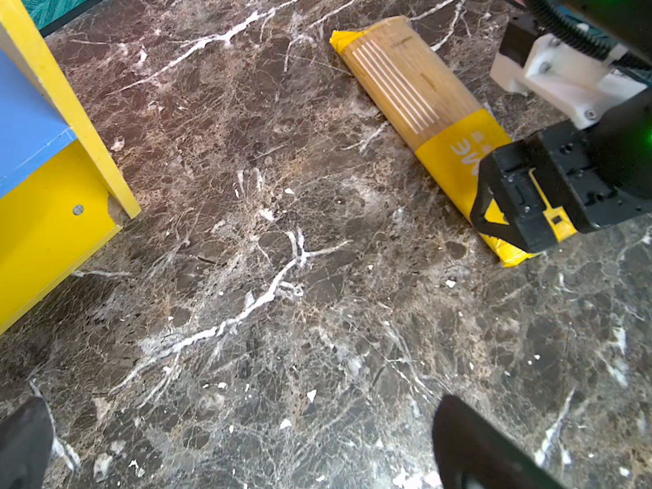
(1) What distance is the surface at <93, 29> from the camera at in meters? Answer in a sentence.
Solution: I'd say 0.382 metres.
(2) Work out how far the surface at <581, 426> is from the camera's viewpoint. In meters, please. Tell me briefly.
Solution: Close to 0.359 metres.
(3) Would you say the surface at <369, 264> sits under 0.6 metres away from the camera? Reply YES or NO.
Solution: YES
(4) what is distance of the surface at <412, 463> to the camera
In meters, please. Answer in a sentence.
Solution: The surface at <412, 463> sits about 0.324 metres away.
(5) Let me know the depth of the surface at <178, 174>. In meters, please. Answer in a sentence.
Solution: It's about 0.352 metres away.
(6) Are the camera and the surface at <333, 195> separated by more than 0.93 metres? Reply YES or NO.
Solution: NO
